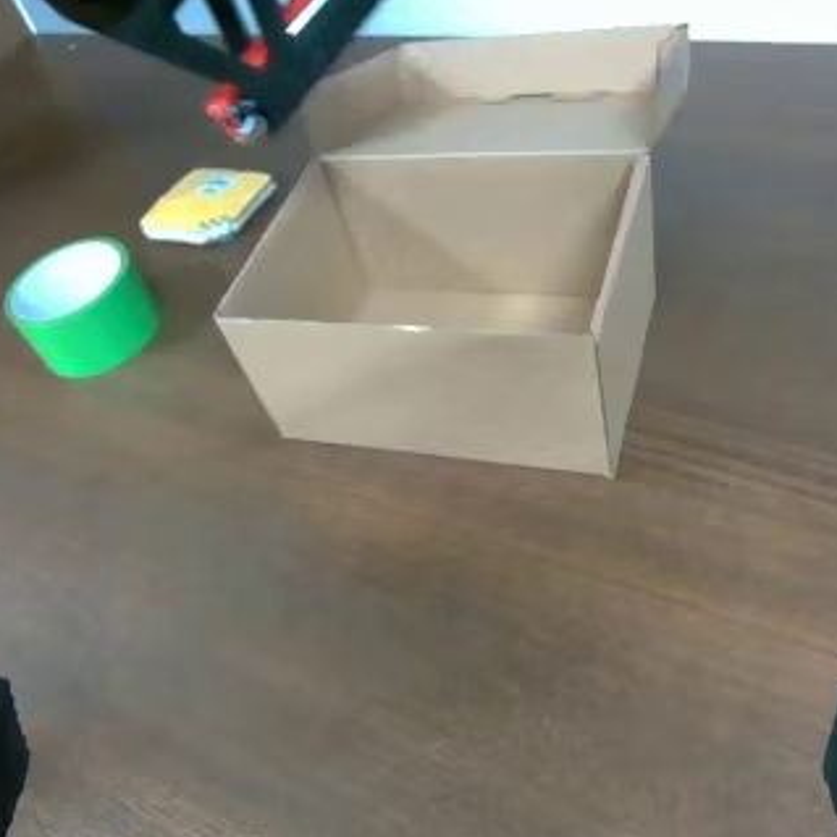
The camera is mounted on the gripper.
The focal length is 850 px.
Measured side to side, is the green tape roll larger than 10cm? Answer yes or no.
No
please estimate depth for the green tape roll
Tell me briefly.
Seen from the camera, the green tape roll lies at a depth of 54.9cm.
